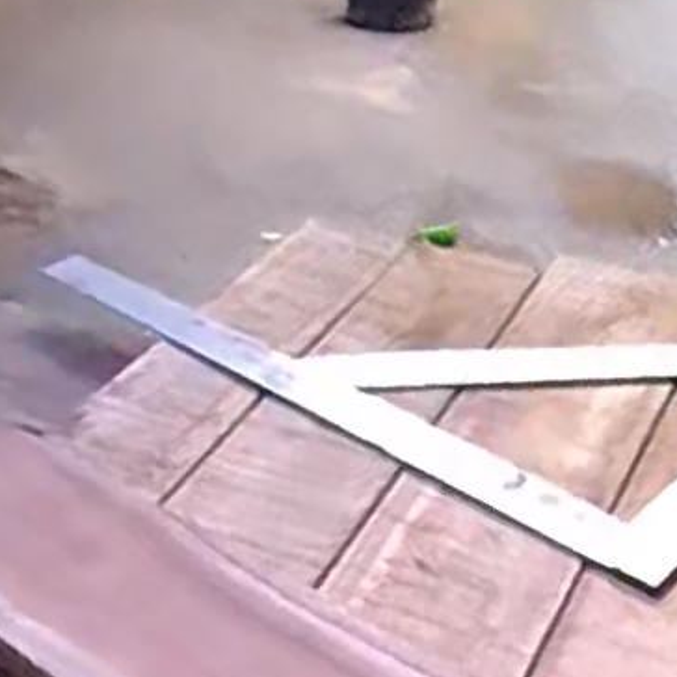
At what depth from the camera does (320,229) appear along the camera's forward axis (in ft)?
3.579

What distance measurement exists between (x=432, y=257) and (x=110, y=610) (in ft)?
1.566

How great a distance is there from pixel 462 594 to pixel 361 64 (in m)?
2.369

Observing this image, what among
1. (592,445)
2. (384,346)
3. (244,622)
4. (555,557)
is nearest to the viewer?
(244,622)

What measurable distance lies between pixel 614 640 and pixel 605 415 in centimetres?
21.8

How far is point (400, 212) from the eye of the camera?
2.398 m

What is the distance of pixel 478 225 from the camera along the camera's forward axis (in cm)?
237.7

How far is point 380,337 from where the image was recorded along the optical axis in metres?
0.910

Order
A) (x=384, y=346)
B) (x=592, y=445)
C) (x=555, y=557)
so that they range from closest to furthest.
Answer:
(x=555, y=557) < (x=592, y=445) < (x=384, y=346)

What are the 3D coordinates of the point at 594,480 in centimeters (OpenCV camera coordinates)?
(17.0, 9.4, 74.7)

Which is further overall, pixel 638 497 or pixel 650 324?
pixel 650 324

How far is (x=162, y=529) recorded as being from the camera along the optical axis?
2.149 feet

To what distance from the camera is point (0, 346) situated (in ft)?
3.222

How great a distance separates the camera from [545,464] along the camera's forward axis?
76.3cm

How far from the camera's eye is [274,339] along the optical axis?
35.81 inches

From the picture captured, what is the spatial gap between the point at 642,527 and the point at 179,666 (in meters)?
0.301

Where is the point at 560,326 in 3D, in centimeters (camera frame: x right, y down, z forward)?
(18.3, -1.0, 93.7)

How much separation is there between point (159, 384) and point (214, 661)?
0.969 ft

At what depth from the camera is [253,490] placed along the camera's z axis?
0.747 meters

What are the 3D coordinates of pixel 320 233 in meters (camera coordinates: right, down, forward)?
(-0.016, -0.097, 1.076)

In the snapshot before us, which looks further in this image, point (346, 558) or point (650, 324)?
point (650, 324)

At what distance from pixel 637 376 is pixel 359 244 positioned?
301mm

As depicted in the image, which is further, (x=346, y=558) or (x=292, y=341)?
(x=292, y=341)
